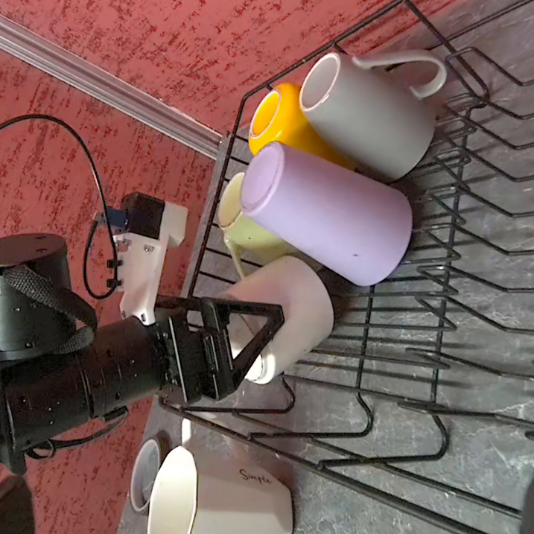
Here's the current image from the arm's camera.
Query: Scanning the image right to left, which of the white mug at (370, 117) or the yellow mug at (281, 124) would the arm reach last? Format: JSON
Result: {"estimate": "the yellow mug"}
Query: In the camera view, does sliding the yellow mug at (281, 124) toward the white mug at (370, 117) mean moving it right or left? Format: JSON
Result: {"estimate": "right"}
